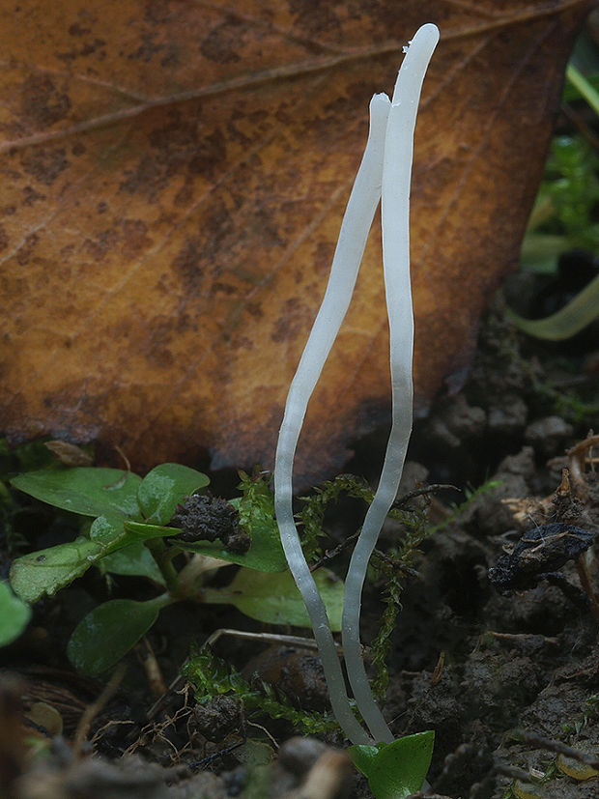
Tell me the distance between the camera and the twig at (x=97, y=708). Maybe 8.7cm.
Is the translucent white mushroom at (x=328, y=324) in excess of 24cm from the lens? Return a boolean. false
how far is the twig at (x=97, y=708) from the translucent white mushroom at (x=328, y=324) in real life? Approximately 3.4cm.
